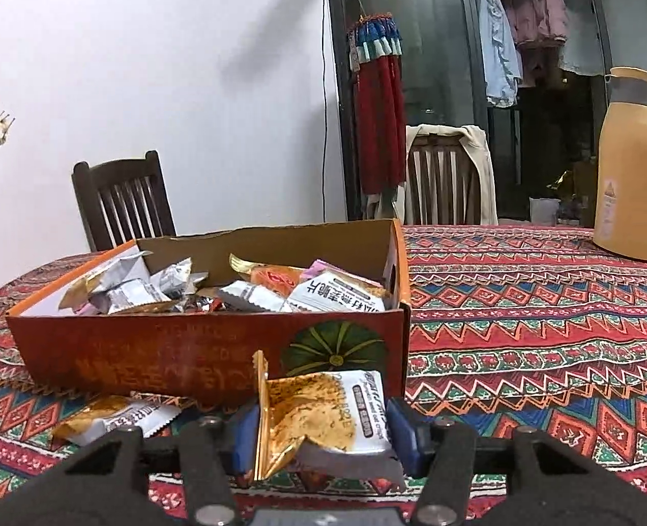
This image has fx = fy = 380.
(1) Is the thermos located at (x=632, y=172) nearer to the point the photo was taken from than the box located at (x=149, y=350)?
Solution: no
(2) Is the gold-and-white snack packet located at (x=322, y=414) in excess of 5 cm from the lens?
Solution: yes
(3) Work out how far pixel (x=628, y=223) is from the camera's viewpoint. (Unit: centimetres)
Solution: 44.0 cm or so.
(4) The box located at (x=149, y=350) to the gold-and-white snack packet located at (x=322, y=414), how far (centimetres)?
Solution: It's about 14.0 cm.
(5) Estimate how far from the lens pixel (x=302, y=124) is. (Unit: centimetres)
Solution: 185.8 cm, roughly.
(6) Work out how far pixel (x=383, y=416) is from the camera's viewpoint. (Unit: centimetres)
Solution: Somewhere near 12.6 cm.
